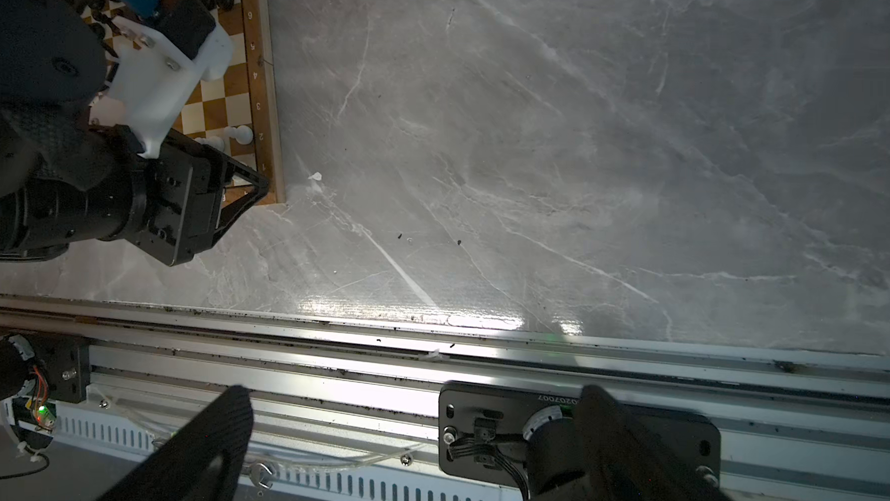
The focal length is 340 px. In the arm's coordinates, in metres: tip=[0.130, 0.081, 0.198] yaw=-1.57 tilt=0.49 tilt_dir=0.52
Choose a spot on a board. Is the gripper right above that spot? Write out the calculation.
Board: at (232, 100)
Going straight down, the gripper lands at: (467, 264)
Error right in the picture ≈ -0.211 m
Error up in the picture ≈ 0.134 m
Picture right, in the arm's axes = (cos(yaw), sin(yaw)) = (cos(-1.57), sin(-1.57)) = (0.001, -1.000)
Picture up, in the arm's axes = (-sin(yaw), cos(yaw)) = (1.000, 0.001)
Move = error right × picture right + error up × picture up = -0.211 × (0.001, -1.000) + 0.134 × (1.000, 0.001) = (0.134, 0.211) m
Goal = tip + move = (0.130, 0.081) + (0.134, 0.211) = (0.264, 0.292) m
Distance to move = √(0.134² + 0.211²) = 0.250 m
Lined up (within 0.02 m)? 0.250 ≥ 0.02, so no
